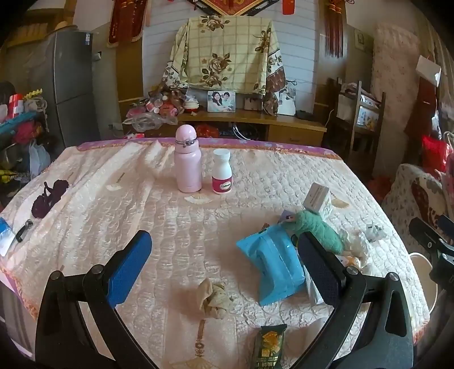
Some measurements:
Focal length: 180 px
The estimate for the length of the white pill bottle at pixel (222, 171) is 107mm.
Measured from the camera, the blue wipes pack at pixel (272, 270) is 227mm away.
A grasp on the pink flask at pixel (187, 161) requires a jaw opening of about 62mm.
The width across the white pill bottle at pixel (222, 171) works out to 47mm.
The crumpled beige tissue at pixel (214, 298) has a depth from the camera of 193mm.
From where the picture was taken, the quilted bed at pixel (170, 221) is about 350mm away.
